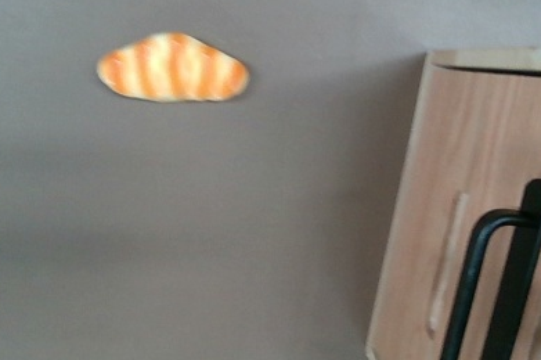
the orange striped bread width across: 6.0 cm.
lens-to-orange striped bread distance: 49.1 cm.
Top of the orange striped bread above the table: 3.7 cm.
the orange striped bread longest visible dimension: 13.5 cm.
